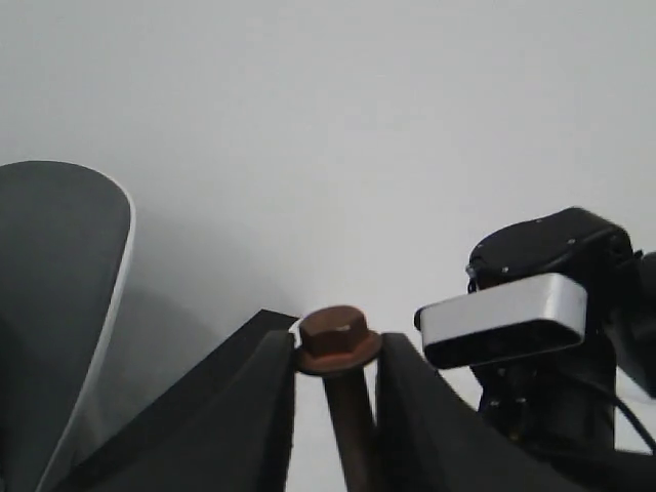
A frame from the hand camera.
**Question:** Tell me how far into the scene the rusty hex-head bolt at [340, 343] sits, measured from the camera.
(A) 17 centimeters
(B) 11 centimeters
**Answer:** (B)

